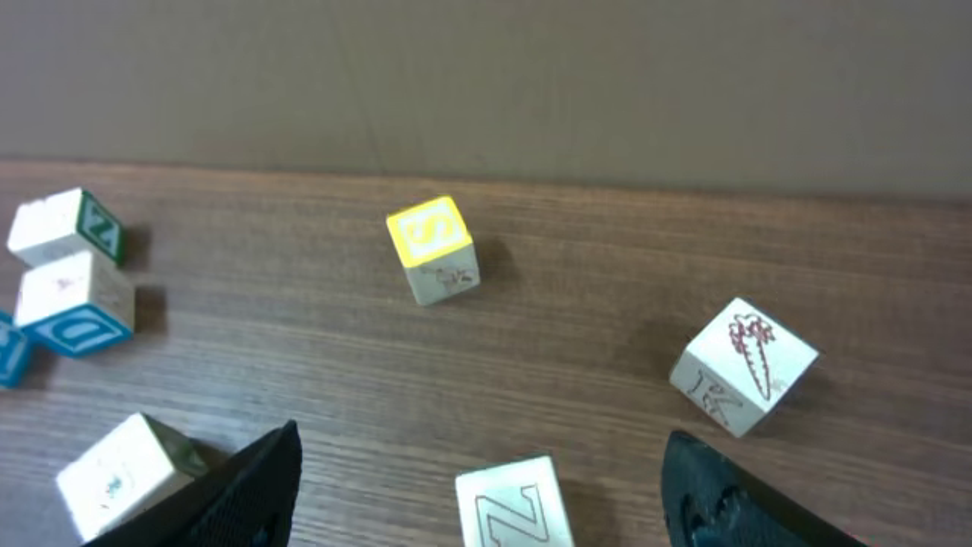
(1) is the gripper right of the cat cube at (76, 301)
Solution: yes
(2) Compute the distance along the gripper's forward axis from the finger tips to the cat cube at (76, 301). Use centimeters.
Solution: approximately 10.6 centimeters
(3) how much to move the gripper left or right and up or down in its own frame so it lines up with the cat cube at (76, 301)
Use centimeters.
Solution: 16.9 centimeters to the left, 2.4 centimeters down
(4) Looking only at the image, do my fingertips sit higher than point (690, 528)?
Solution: yes
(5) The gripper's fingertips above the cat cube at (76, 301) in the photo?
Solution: no
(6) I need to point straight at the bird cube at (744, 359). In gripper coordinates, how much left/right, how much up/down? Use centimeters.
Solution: 8.5 centimeters to the right, 2.1 centimeters down
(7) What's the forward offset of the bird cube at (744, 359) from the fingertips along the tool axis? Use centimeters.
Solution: approximately 6.2 centimeters
